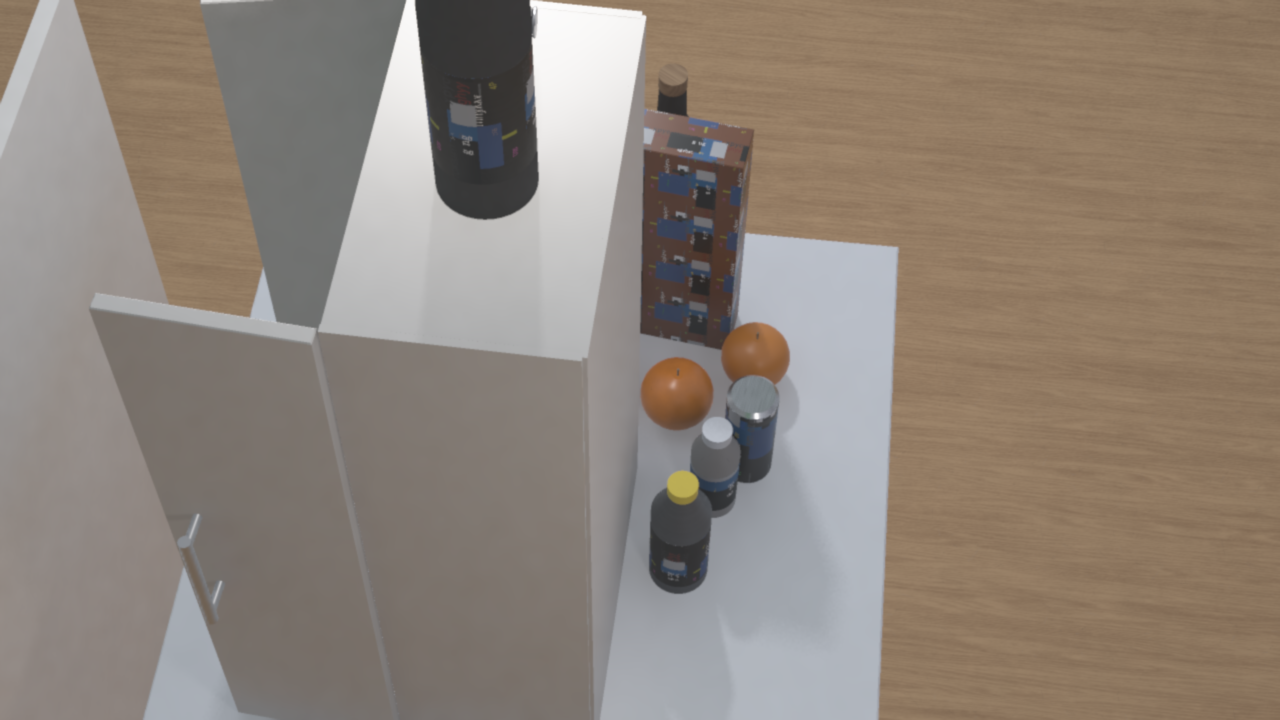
| proximity winner the can seen at x=753, y=424 vs pixel x=380, y=409 | Pixel x=380, y=409 |
| proximity winner the bottle seen at x=680, y=535 vs pixel x=545, y=62 | Pixel x=545, y=62 |
| proximity winner pixel x=839, y=376 vs pixel x=405, y=88 | Pixel x=405, y=88 |
| proximity winner pixel x=940, y=675 vs pixel x=358, y=613 | Pixel x=358, y=613 |
| the can seen at x=753, y=424 / the bottle seen at x=680, y=535 distance | 15 centimetres |
| pixel x=49, y=443 distance from viewpoint | 217 centimetres |
| d(pixel x=940, y=675, pixel x=545, y=62) | 143 centimetres |
